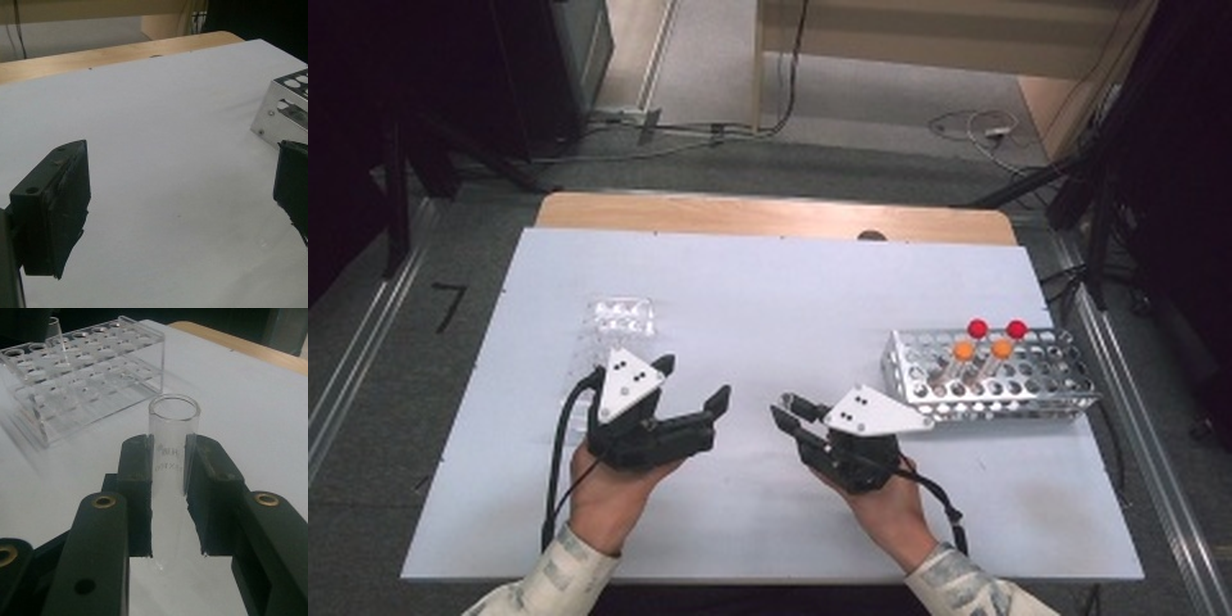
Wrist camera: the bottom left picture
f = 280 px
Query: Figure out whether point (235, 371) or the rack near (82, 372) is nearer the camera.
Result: the rack near (82, 372)
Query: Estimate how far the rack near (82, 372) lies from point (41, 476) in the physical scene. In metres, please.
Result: 0.107 metres
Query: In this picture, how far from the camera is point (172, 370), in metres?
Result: 0.392 metres
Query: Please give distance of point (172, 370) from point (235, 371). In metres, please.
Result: 0.088 metres
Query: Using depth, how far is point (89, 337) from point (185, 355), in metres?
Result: 0.181 metres
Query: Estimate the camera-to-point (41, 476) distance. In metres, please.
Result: 0.243 metres
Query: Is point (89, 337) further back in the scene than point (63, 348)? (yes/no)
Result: yes
